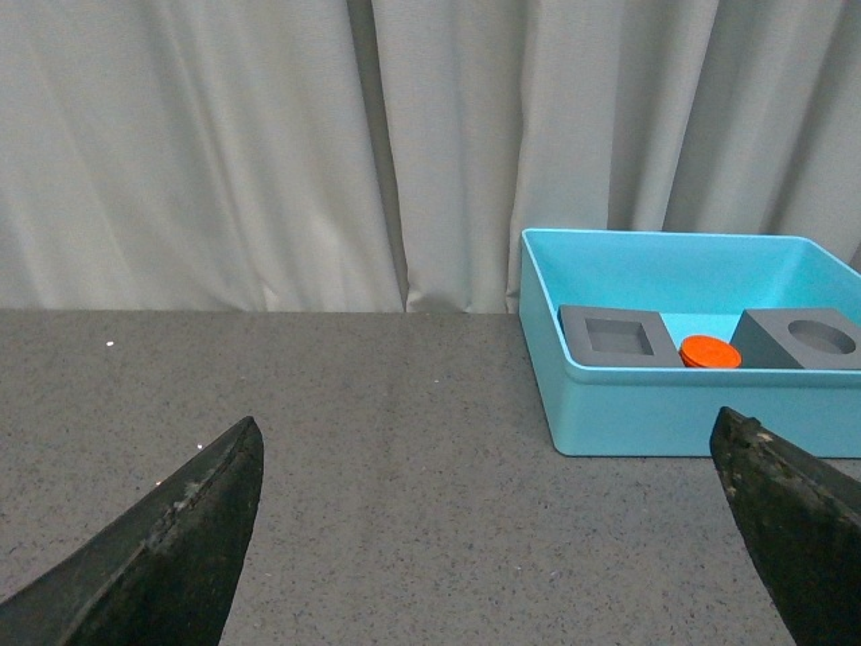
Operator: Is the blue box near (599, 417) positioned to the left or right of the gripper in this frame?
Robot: Right!
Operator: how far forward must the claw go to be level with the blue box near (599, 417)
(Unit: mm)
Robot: 245 mm forward.
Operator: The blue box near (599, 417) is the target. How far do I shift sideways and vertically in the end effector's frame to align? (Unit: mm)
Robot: 121 mm right; 198 mm down.
